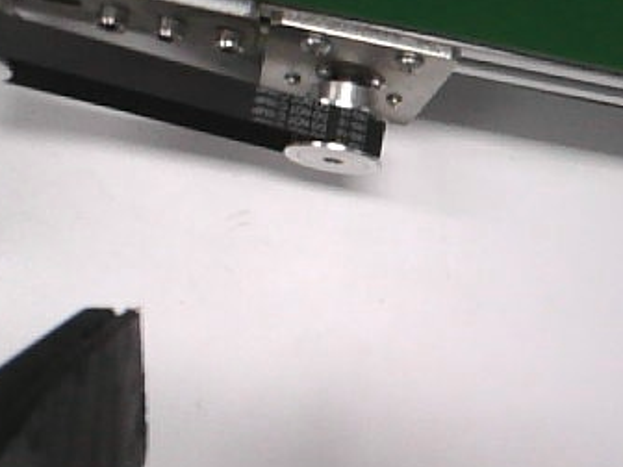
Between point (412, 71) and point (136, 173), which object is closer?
point (412, 71)

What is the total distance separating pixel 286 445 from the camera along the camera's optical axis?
0.914 feet

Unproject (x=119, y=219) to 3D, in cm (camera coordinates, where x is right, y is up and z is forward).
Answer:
(-5.7, 0.5, 28.4)

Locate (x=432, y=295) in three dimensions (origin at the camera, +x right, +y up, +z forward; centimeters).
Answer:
(3.8, -2.0, 28.8)

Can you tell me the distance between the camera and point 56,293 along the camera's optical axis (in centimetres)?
27.9

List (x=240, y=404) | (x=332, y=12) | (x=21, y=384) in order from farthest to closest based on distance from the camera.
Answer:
1. (x=240, y=404)
2. (x=332, y=12)
3. (x=21, y=384)

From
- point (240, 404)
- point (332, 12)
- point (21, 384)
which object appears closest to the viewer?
point (21, 384)

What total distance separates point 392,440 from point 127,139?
0.401ft

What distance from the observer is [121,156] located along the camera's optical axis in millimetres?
286

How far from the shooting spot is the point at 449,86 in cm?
29.8

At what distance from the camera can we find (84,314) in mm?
110

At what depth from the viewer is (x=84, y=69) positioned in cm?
22.5

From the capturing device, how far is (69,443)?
3.78 inches

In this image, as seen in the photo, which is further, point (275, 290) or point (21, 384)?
point (275, 290)

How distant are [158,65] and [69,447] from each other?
147 millimetres

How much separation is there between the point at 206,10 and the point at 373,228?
0.320ft

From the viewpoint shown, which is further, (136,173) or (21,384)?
(136,173)

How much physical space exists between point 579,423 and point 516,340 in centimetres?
3.2

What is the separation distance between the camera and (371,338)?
285 millimetres

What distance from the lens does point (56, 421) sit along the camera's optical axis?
3.66 inches

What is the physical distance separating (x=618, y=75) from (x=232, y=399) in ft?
0.477

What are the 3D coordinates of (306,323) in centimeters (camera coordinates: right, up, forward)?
(-0.1, -2.7, 28.4)

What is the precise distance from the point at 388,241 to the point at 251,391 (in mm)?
61
